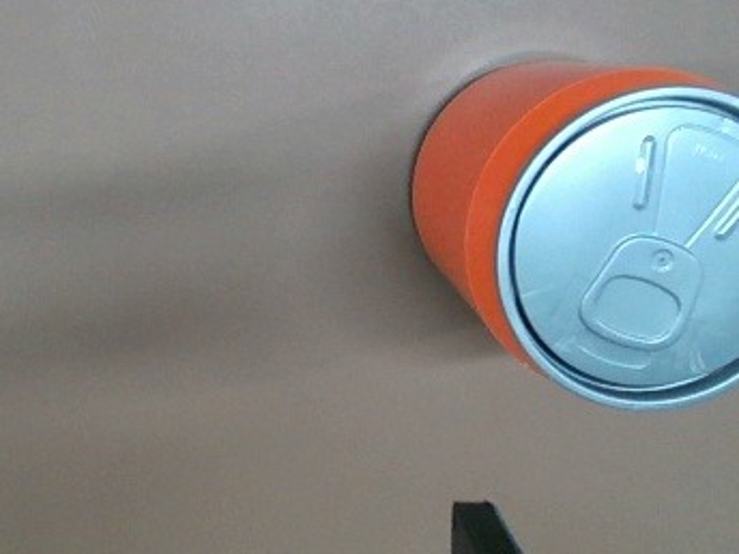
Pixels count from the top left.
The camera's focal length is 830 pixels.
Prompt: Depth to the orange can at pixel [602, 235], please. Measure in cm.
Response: ~43.4cm

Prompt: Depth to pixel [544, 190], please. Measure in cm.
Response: ~42.5cm

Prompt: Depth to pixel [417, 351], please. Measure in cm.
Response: ~66.3cm

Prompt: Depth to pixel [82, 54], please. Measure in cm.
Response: ~57.2cm

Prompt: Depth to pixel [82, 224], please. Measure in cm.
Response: ~60.8cm

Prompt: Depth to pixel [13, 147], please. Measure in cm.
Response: ~58.6cm

